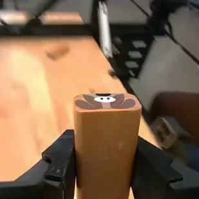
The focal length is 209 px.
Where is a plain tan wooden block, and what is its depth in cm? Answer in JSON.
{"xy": [106, 152], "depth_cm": 8.1}
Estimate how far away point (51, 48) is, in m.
0.596
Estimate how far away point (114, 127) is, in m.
0.078
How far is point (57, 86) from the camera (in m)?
0.490
